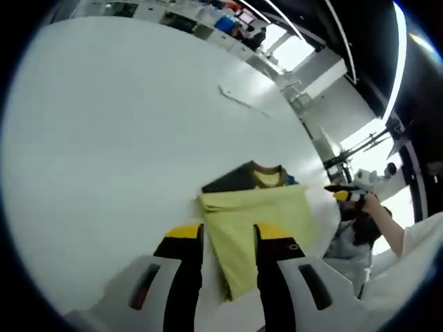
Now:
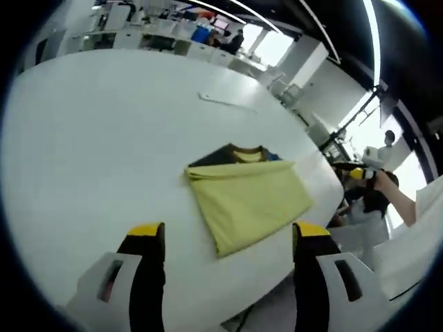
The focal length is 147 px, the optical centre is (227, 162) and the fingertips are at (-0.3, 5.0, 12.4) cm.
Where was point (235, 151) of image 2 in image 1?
[256, 170]
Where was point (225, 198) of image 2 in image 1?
[242, 235]
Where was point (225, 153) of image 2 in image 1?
[244, 171]
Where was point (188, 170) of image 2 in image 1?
[203, 197]
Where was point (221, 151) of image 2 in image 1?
[241, 169]
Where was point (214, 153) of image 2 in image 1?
[234, 171]
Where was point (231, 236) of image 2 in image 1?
[244, 280]
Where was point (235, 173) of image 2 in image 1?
[253, 203]
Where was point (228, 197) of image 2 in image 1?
[244, 234]
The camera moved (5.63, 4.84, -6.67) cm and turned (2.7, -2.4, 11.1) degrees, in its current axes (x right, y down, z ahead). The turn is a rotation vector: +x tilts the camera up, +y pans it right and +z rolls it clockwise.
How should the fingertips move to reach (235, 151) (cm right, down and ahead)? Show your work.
Match in image 1: (256, 170)
Lens distortion: small
Without the rotation = (256, 170) rotated by (-2.7, 2.4, -11.1) degrees = (264, 171)
Parallax in x = 264 - 235 = 29 px
Pixels from centre = 264 - 227 = 37 px
Depth = (focal length × move right - pixels from centre × move ahead) / parallax = (147 × 5.63 - 37 × (-6.67)) / 29 = (827.61 - (-246.79)) / 29 = 1074.4 / 29 = 37.0 cm
Right of the camera = (x - centre x) × depth / focal length = (235 - 227) × 37.0 / 147 = 2.0 cm
Down from the camera = (y - centre y) × depth / focal length = (151 - 162) × 37.0 / 147 = -2.8 cm
Offset = (right, down, depth) - fingertips = (2.0, -2.8, 37.0) - (-0.3, 5.0, 12.4) = (2.3, -7.8, 24.6) cm
Between the fingers? no
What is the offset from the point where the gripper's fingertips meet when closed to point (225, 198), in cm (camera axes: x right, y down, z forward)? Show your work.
Match in image 1: (242, 235)
Lens distortion: too large to triangulate
Depth by eye ≈ 26.8 cm
Right of the camera = (x - centre x) × depth / focal length = (225 - 227) × 26.8 / 147 = -0.4 cm
Down from the camera = (y - centre y) × depth / focal length = (198 - 162) × 26.8 / 147 = 6.6 cm
Offset = (right, down, depth) - fingertips = (-0.4, 6.6, 26.8) - (-0.3, 5.0, 12.4) = (-0.1, 1.6, 14.4) cm
Between the fingers? no
